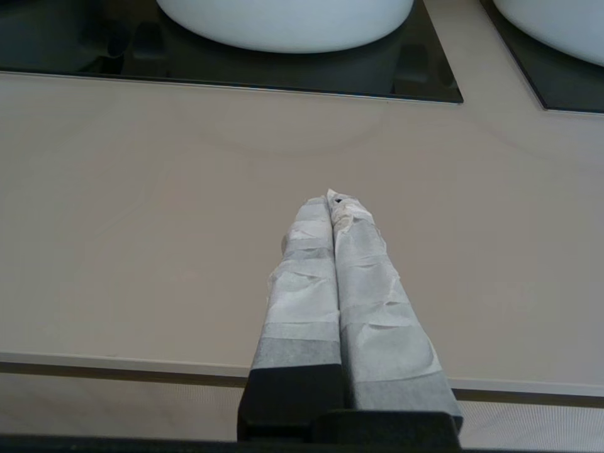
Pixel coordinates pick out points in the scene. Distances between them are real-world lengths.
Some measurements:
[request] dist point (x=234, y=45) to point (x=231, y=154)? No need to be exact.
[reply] Roughly 159 mm.
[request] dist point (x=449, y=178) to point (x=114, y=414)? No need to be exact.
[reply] Roughly 287 mm.
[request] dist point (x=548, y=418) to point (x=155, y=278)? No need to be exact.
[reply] Roughly 248 mm.
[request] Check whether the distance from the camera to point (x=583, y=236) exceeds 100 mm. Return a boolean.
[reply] True
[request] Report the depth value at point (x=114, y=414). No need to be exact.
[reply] Roughly 229 mm.
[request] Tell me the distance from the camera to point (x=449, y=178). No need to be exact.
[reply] Roughly 326 mm.
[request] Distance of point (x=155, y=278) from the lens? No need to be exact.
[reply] Roughly 255 mm.
